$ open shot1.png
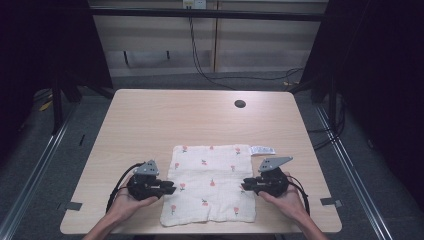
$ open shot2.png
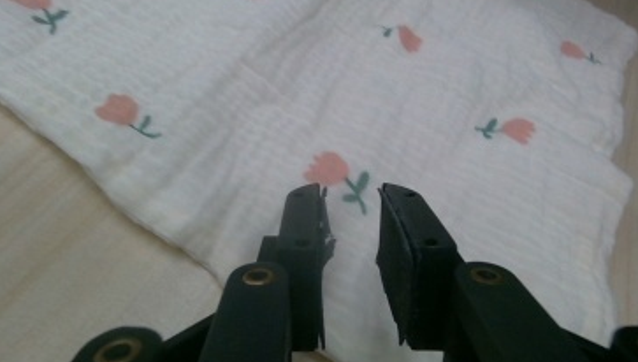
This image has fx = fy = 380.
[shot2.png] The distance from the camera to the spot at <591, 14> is 255 mm.
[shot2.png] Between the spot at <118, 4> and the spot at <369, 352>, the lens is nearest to the spot at <369, 352>.
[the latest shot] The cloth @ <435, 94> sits 185 mm from the camera.
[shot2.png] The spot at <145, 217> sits 126 mm from the camera.
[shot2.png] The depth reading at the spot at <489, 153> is 173 mm.
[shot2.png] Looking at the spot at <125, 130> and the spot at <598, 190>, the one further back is the spot at <598, 190>.
